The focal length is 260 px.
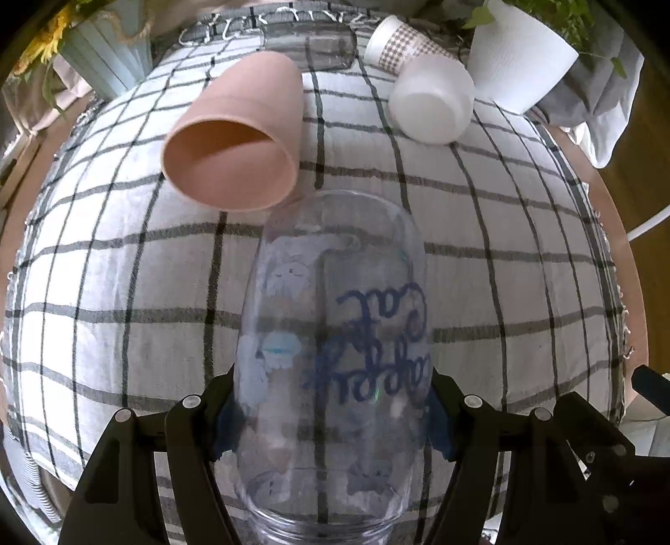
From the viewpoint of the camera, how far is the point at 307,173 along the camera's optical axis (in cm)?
15.8

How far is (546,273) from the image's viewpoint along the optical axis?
0.154m

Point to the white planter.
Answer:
(519, 54)

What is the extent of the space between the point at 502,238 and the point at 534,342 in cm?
7.9

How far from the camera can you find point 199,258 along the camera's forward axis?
137mm

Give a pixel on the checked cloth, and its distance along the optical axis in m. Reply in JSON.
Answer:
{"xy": [524, 259], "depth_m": 0.155}

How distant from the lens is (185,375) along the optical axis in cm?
11.7

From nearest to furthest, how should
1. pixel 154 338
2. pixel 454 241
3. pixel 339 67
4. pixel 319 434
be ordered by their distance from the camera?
pixel 319 434 < pixel 154 338 < pixel 454 241 < pixel 339 67

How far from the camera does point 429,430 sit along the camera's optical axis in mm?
73

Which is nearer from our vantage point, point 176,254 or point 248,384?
point 248,384

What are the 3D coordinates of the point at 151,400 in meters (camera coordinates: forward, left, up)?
(0.110, 0.103, -0.066)

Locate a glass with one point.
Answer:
[310,42]

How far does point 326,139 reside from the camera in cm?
17.0

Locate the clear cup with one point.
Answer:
[331, 335]

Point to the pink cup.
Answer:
[235, 138]

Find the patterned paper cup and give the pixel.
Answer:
(402,39)

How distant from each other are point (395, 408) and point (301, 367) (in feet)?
0.099

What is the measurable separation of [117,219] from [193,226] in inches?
2.96

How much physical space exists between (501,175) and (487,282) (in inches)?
4.53

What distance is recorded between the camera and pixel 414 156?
17.3cm

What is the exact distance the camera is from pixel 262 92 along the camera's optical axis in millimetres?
98

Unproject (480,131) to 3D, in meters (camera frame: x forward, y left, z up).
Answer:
(0.198, -0.152, 0.156)

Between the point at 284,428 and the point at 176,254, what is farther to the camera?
the point at 176,254
